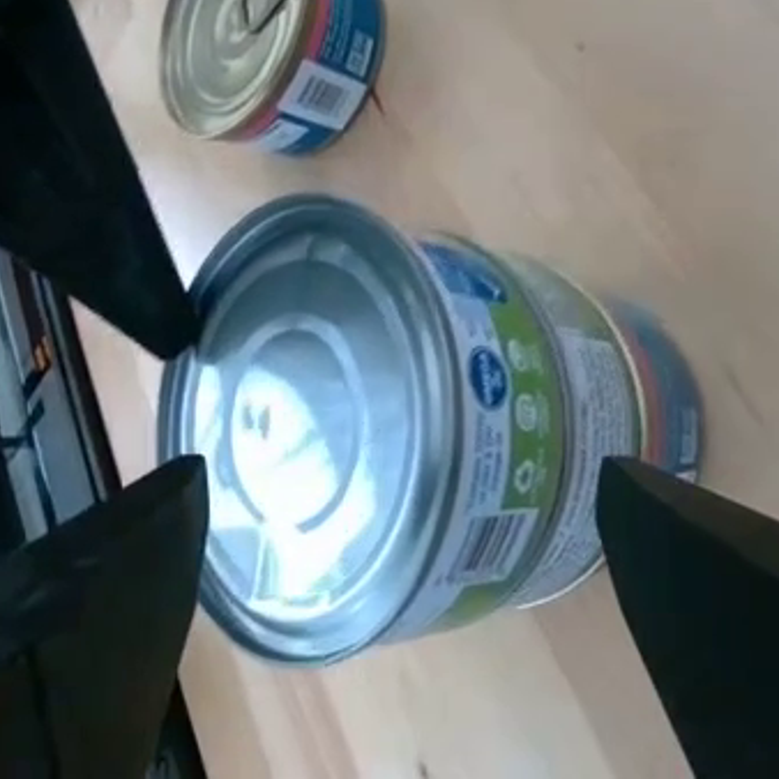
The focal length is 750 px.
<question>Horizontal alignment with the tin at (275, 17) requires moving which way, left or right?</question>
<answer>left</answer>
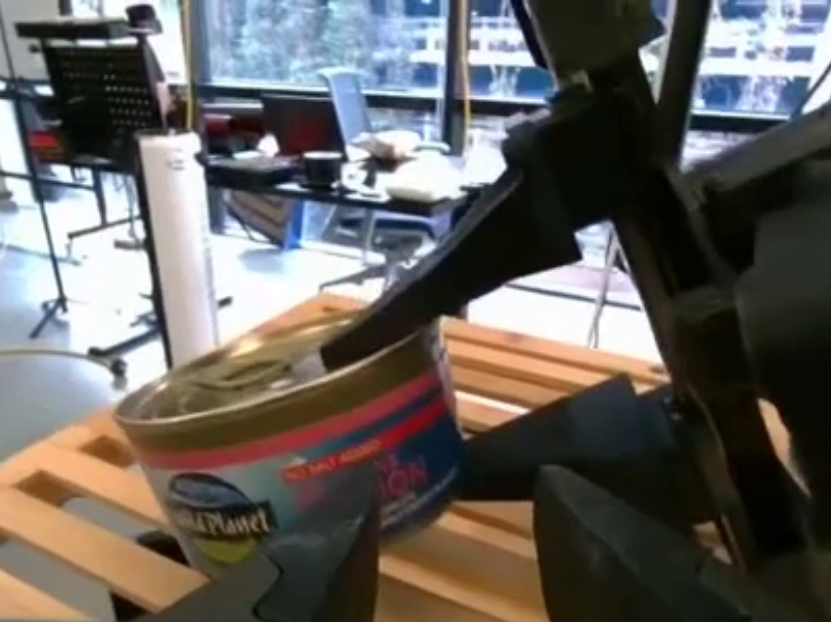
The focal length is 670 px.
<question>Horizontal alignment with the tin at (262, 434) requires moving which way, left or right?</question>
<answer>left</answer>
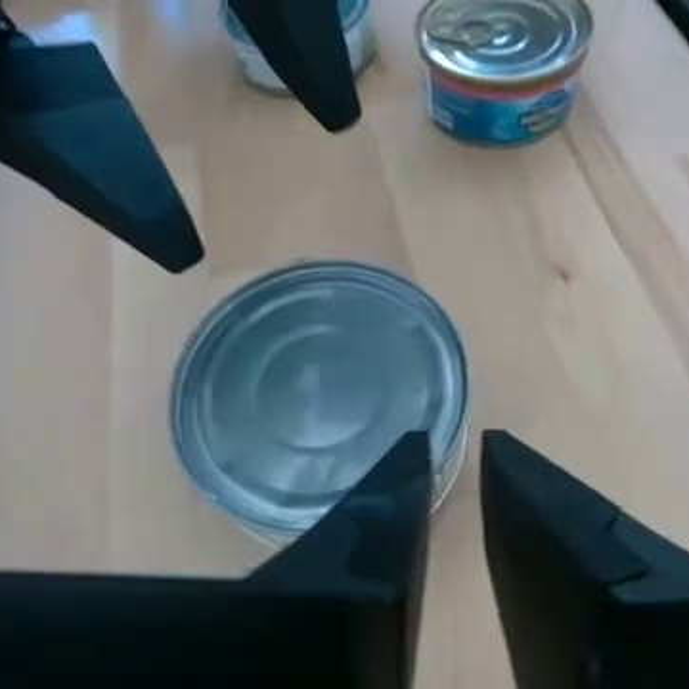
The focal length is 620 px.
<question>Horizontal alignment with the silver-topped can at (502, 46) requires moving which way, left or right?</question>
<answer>right</answer>
